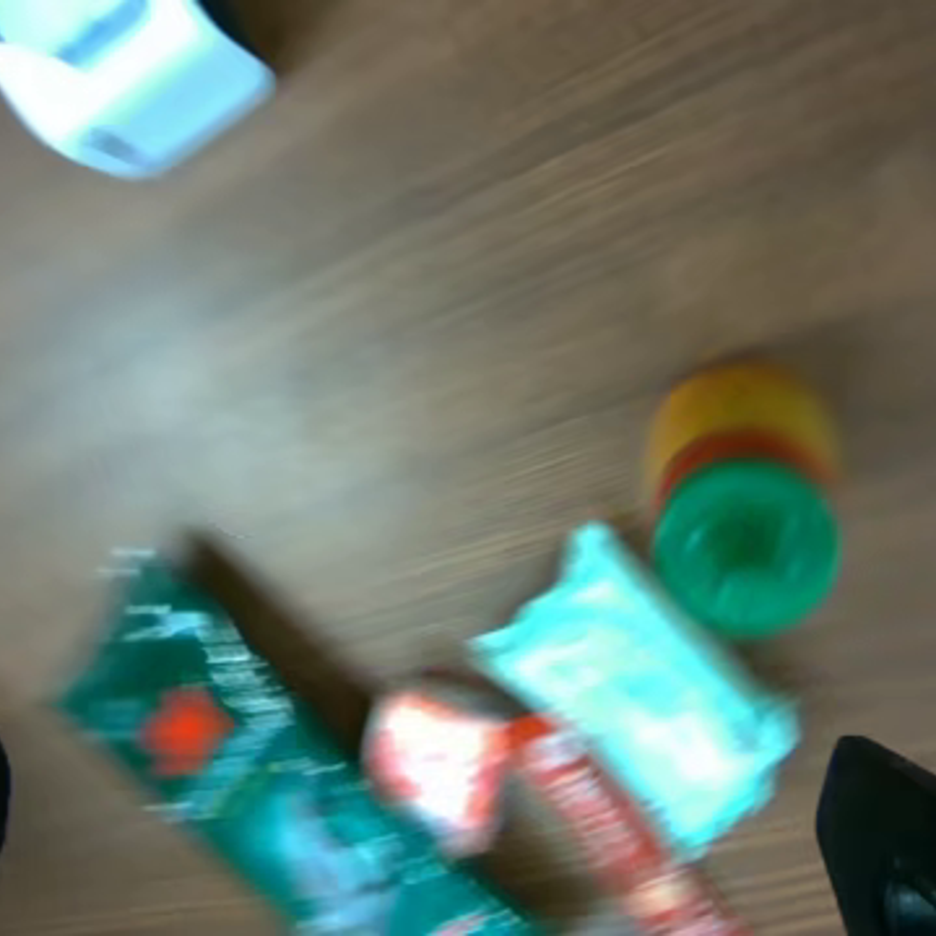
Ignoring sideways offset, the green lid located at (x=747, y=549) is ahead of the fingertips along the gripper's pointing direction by 5.7in.
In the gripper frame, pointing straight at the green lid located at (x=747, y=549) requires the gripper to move down.
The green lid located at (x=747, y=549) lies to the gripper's right.
